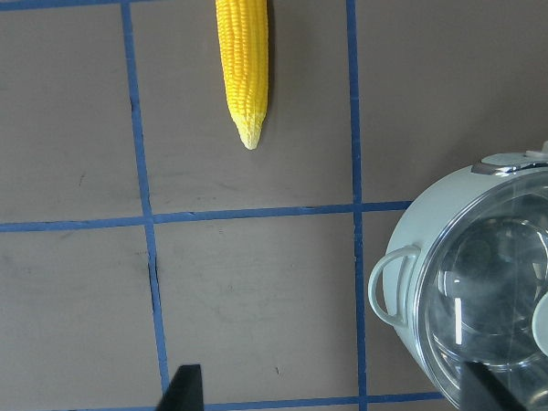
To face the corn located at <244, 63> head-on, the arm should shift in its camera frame up.
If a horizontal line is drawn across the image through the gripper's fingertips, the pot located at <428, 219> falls above it.
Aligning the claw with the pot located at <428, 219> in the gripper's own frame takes 109 mm right and 34 mm up.
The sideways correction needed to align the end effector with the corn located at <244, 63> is 63 mm left.
